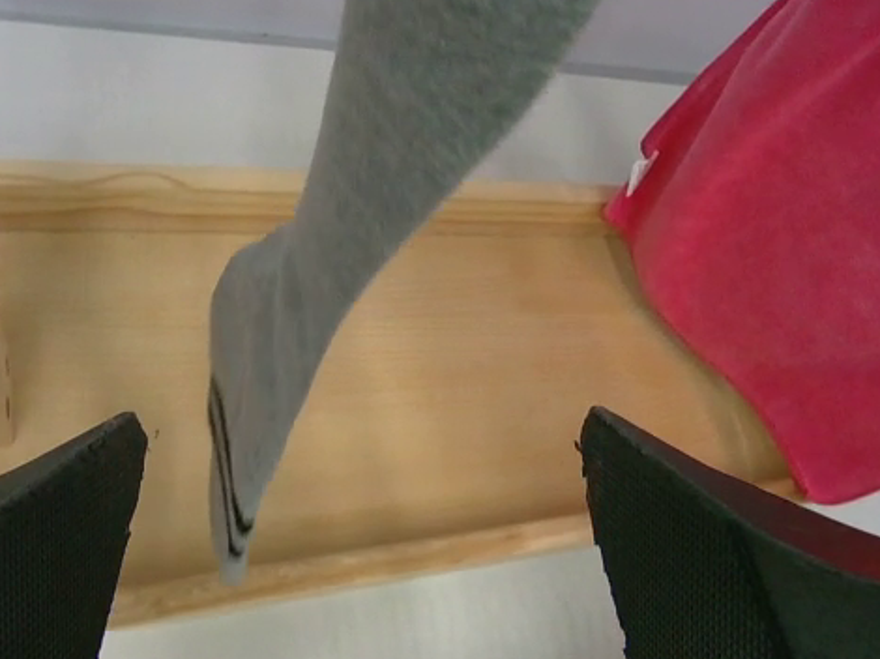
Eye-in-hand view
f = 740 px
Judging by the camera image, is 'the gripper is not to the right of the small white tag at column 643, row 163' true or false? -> true
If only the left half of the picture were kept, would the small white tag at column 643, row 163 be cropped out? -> yes
